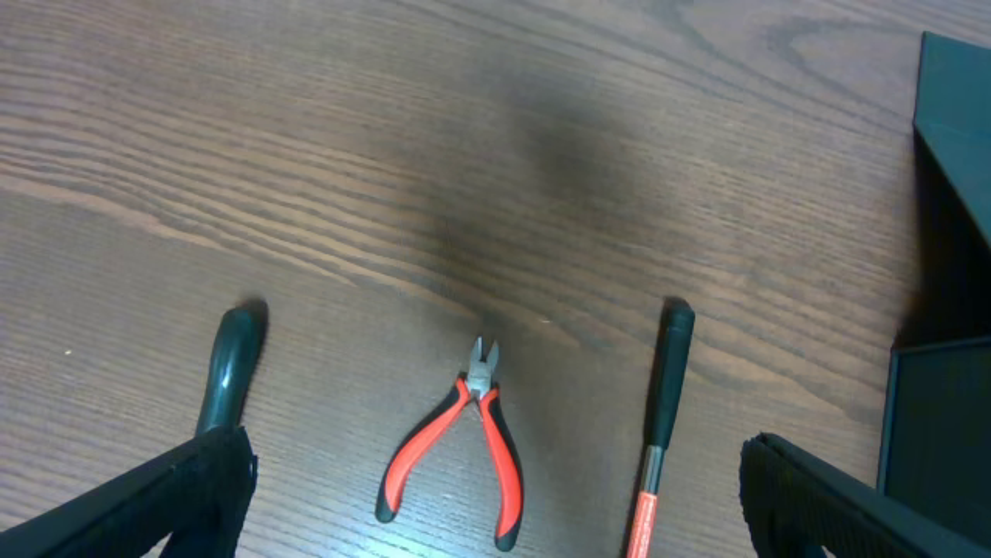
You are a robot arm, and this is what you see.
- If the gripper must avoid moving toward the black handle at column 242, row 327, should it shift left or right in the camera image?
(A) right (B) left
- A
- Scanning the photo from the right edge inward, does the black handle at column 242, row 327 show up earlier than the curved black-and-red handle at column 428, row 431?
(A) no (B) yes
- A
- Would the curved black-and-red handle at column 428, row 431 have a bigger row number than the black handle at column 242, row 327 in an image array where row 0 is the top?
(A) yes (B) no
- A
